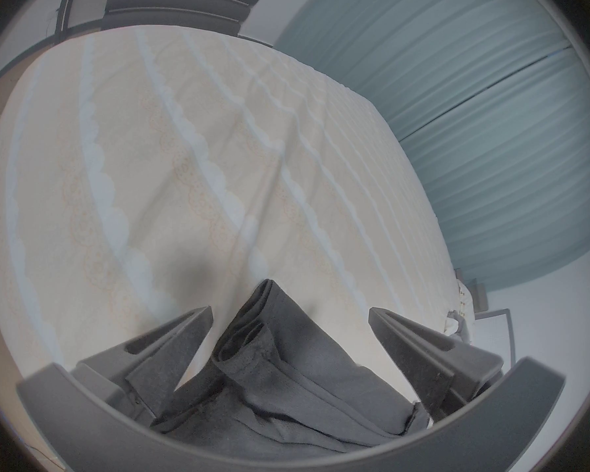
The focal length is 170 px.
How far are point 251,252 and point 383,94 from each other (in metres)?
1.625

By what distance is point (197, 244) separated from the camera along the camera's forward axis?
0.102 m

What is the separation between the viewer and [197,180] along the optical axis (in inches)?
4.36

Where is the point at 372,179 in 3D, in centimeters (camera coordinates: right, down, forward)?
(16.3, -11.7, 32.9)

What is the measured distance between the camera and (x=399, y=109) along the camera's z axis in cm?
100.4

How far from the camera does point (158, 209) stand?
89 mm

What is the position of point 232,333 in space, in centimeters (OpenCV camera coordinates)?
(-4.0, 6.4, 9.9)

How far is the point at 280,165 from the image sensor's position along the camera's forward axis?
0.554 feet

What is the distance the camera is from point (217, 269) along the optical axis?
0.106 m

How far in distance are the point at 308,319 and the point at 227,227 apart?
0.095 metres

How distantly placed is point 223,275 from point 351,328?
14.3 cm

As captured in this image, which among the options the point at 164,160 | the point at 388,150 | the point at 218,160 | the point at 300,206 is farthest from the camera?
the point at 388,150

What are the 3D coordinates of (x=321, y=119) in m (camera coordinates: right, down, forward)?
(0.049, -0.214, 0.276)

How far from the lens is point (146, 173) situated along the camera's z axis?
8.7cm

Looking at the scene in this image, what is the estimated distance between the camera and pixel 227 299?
0.344ft

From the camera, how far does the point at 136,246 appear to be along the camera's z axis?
0.077 meters

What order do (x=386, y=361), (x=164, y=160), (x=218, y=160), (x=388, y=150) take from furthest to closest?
(x=388, y=150), (x=386, y=361), (x=218, y=160), (x=164, y=160)

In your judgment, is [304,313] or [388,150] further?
[388,150]

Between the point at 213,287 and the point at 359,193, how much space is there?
248mm

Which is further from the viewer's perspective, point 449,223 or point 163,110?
point 449,223

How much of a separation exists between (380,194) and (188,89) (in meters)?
0.360

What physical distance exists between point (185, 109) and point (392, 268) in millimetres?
354
